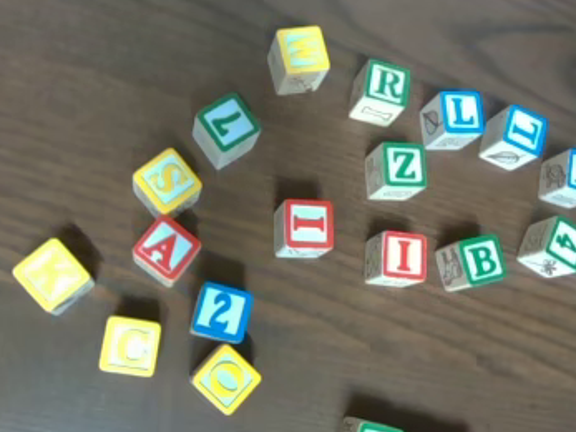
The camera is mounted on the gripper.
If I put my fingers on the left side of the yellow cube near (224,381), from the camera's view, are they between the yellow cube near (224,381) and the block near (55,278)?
yes

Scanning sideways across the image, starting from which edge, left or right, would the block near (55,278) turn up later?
right

